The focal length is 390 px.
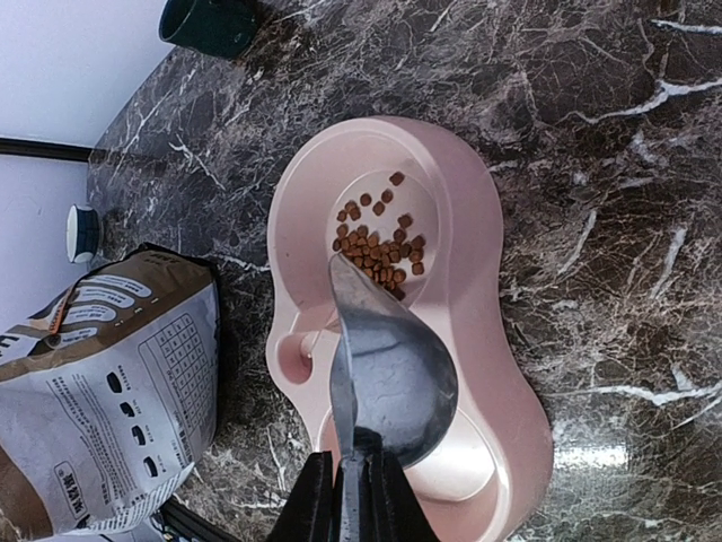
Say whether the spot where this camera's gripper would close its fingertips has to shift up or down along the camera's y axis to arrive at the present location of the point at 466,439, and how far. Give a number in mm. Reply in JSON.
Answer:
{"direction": "down", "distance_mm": 58}

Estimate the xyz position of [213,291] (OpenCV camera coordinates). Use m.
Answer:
(-0.137, 0.020, 0.371)

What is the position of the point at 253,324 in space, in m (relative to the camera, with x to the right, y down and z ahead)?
(-0.092, 0.050, 0.358)

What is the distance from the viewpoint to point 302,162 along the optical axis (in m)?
0.250

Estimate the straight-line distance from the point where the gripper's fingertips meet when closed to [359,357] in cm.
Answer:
3.0

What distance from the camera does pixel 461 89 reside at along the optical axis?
0.230 m

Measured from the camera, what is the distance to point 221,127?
392 millimetres

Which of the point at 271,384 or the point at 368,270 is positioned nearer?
the point at 368,270

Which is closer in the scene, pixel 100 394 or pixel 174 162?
pixel 100 394

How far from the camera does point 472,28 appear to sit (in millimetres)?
221

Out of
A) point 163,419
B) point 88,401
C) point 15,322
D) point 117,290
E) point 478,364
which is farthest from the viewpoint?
point 15,322

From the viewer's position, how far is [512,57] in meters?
0.206

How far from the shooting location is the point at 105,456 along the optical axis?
0.220 metres

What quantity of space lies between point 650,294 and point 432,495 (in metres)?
0.196

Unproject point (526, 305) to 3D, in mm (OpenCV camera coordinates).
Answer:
(103, 20, 210)

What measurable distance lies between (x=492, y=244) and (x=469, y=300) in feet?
0.124

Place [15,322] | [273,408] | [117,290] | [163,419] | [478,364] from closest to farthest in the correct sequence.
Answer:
[478,364] → [163,419] → [117,290] → [273,408] → [15,322]

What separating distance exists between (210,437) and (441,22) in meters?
0.418

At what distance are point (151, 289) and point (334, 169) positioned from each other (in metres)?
0.189

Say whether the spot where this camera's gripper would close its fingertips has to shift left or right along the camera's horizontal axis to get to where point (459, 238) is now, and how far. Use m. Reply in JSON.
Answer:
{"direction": "right", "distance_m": 0.055}

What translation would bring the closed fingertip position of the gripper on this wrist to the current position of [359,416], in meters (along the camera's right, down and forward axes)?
(0.002, -0.015, 0.000)

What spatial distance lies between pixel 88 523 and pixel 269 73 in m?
0.419

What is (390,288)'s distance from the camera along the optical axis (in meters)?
0.254

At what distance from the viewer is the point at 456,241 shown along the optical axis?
0.618 feet

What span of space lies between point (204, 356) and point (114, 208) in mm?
449

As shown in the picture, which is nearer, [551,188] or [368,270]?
[551,188]

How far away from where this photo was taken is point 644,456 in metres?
0.161
